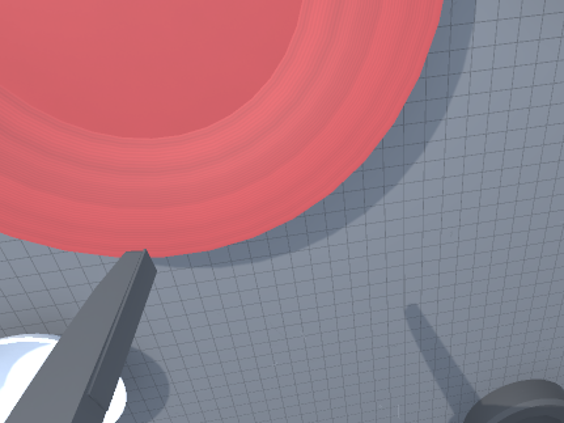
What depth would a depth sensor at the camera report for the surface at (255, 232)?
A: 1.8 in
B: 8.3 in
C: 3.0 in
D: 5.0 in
B
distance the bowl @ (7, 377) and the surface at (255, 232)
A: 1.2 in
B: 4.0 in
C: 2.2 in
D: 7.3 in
D
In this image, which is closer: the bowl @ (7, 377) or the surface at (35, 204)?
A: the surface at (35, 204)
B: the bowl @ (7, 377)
A
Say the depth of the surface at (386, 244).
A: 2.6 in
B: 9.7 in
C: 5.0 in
B
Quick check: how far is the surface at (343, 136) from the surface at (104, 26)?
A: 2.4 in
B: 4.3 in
B
